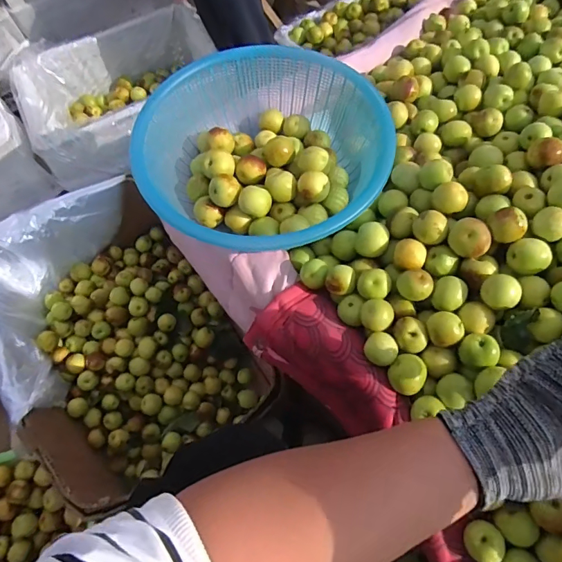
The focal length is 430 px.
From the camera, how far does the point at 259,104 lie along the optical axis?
22.61 inches

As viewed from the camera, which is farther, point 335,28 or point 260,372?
point 335,28

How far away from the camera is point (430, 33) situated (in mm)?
675

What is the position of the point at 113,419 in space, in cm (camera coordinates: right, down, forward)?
(-29.1, 24.0, 74.9)

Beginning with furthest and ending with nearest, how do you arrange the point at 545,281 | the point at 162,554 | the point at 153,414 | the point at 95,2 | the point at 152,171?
the point at 95,2 → the point at 153,414 → the point at 152,171 → the point at 545,281 → the point at 162,554

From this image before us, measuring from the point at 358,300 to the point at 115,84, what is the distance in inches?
36.36

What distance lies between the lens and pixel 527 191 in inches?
16.89

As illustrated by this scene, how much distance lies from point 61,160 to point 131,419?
0.512m

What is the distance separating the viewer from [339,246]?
488mm

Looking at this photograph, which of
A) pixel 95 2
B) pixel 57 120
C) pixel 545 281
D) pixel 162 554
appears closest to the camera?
pixel 162 554

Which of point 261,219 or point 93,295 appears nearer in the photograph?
point 261,219

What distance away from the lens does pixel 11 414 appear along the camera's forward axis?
1.993 ft

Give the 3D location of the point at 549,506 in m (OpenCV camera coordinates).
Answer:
(0.217, 0.182, 0.348)

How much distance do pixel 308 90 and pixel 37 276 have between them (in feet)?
1.995

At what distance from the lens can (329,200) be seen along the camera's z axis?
49.5 cm

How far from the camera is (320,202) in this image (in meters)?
0.486

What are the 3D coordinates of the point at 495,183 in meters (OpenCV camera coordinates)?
(0.219, -0.100, 0.442)

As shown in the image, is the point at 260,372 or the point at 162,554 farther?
the point at 260,372

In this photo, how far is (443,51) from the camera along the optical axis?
24.71 inches

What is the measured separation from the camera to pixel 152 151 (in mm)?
486

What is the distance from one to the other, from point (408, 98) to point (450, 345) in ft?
1.122

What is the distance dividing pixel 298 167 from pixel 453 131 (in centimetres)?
20.3

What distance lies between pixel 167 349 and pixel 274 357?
372 mm
